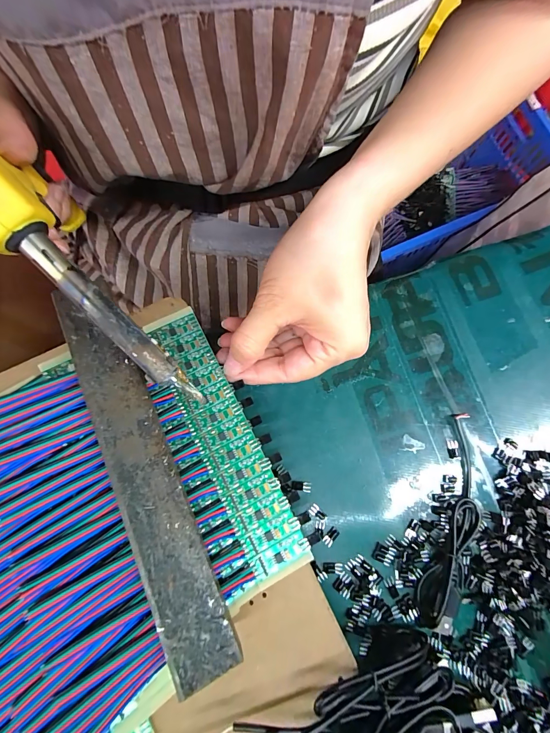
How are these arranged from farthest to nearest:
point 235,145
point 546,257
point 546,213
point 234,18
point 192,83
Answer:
point 546,213
point 546,257
point 235,145
point 192,83
point 234,18

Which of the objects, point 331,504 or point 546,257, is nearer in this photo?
point 331,504

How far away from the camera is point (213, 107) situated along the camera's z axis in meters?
0.172

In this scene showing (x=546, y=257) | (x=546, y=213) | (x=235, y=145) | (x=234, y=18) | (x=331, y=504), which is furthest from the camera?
(x=546, y=213)

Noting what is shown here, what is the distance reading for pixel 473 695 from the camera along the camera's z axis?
0.189m

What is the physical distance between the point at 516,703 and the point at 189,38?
39.6 cm

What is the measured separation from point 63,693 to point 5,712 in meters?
0.022

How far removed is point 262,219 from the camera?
25.6cm

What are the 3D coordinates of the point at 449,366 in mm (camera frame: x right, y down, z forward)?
(125, 0, 229)

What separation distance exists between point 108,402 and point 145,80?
163 millimetres

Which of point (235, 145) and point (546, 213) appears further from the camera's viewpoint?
point (546, 213)

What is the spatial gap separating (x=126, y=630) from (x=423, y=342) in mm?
243

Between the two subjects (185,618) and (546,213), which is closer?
(185,618)

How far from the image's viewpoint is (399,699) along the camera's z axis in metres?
0.171

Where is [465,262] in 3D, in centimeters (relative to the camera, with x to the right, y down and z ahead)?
(14.6, -8.0, 24.5)

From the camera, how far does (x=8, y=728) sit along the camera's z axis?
5.26 inches

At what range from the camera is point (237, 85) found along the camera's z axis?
0.160m

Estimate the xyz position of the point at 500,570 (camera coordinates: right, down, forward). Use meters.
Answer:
(0.141, 0.127, 0.199)

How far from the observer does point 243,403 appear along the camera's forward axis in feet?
0.632

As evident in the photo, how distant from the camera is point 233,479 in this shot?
182 mm

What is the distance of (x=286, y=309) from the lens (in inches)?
6.72

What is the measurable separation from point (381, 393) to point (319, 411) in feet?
0.151
